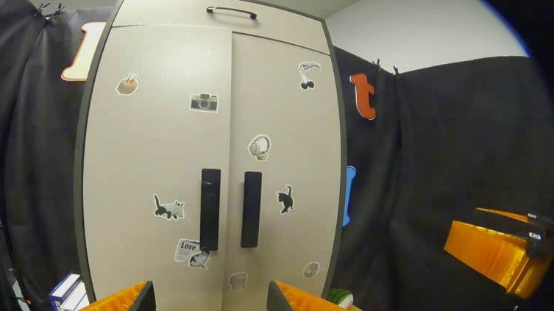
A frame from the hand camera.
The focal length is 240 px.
camera to the pale cabinet at pixel (155, 135) distance pls
Use cm. Answer in a sentence.
The pale cabinet at pixel (155, 135) lies at roughly 33.0 centimetres from the camera.
Depth estimate for point (319, 117), please. Use cm. Answer in a sentence.
The depth of point (319, 117) is 47.2 centimetres.
Say the depth of point (332, 168). Use cm. Answer in a sentence.
The distance from the camera to point (332, 168) is 47.5 centimetres.
